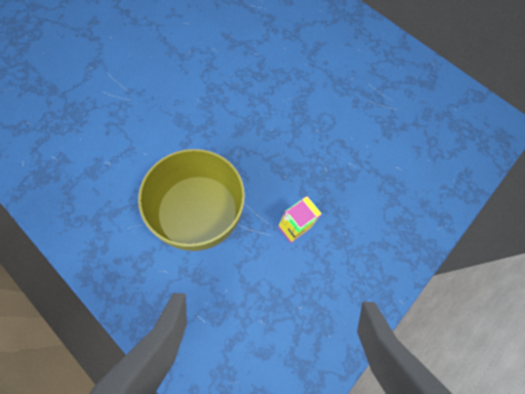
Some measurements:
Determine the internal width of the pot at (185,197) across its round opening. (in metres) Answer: approximately 0.116 meters
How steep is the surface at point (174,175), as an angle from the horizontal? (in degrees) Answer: approximately 77 degrees
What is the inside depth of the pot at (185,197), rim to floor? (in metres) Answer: approximately 0.059 meters
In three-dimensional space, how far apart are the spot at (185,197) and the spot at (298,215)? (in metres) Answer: approximately 0.161 meters
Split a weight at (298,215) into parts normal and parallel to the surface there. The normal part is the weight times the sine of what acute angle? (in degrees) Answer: approximately 89 degrees
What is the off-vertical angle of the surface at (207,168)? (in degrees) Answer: approximately 10 degrees
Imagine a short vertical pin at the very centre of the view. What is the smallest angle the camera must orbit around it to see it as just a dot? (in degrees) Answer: approximately 22 degrees
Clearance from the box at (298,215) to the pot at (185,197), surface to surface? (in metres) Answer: approximately 0.049 meters
